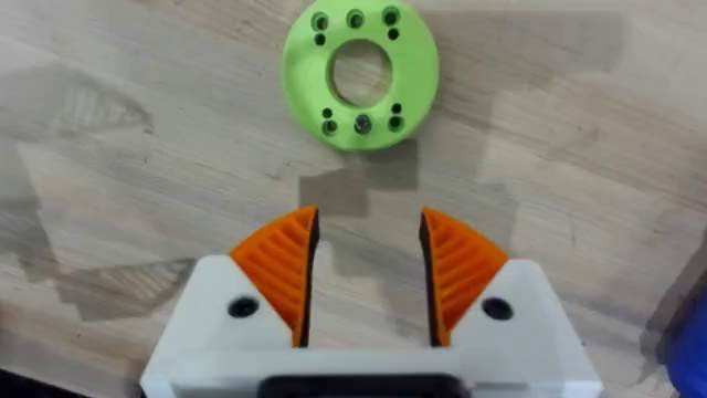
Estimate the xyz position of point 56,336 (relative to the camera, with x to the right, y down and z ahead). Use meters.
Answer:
(-0.240, 0.114, 0.321)

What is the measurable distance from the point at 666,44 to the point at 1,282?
478mm

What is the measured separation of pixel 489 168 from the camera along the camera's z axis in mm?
257

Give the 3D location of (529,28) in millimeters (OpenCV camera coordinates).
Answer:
(97, -94, 229)

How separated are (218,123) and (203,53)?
0.042 meters

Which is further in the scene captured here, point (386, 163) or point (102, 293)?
point (102, 293)

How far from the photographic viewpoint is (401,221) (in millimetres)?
274

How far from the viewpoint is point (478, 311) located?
109 mm

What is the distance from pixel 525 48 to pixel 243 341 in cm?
21.8

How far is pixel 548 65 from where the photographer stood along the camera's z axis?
235 mm

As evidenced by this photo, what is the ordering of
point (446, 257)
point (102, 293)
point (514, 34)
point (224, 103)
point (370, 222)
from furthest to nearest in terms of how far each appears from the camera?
point (102, 293) > point (370, 222) > point (224, 103) > point (514, 34) > point (446, 257)

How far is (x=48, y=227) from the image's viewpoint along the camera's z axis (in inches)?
11.39

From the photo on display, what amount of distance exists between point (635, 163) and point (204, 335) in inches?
10.41

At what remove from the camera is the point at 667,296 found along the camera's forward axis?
11.09 inches

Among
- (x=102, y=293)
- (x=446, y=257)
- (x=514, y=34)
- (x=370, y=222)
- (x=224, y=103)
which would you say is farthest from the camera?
(x=102, y=293)

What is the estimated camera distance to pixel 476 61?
237 mm

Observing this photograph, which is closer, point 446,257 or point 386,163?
point 446,257

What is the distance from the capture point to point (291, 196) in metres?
0.272

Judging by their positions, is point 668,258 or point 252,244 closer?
point 252,244

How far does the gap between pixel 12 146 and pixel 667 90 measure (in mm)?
416

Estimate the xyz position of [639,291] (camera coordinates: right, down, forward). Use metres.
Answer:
(0.196, 0.068, 0.281)

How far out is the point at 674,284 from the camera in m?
0.278

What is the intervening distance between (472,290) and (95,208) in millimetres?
271
